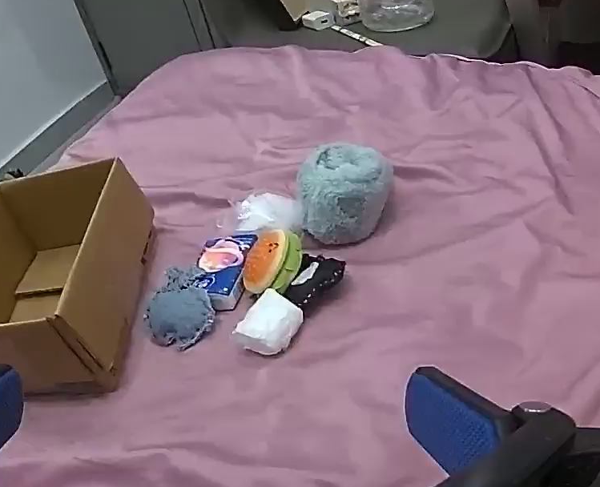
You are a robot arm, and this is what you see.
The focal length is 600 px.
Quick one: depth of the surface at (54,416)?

43.2 centimetres

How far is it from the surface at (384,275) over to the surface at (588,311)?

15.9 centimetres

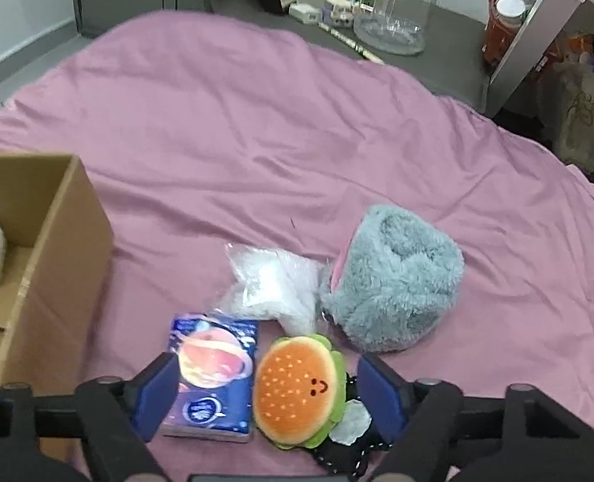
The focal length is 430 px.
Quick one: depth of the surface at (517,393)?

8.7 centimetres

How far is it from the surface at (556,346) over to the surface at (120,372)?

30.3 centimetres

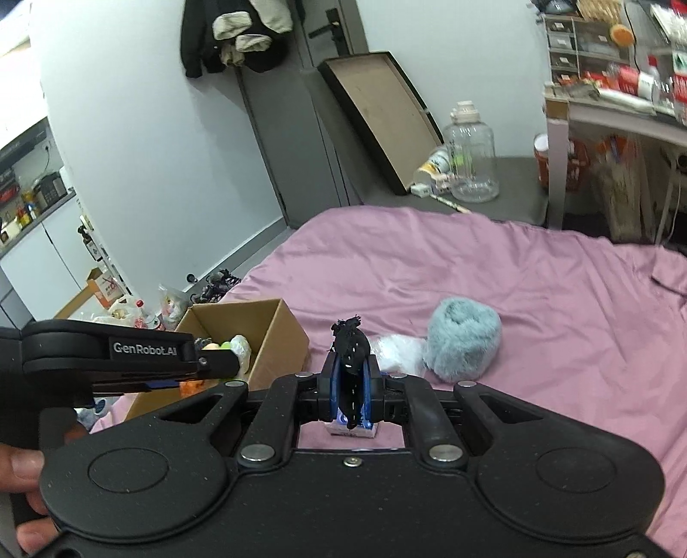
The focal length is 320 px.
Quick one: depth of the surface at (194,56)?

100.6 centimetres

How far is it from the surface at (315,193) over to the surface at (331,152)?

27.2 centimetres

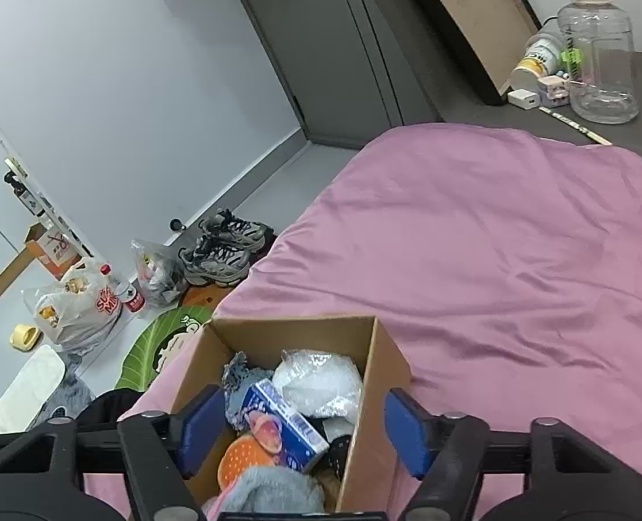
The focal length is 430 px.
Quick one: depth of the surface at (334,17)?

115.1 centimetres

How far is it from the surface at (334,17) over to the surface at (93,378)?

134.2 centimetres

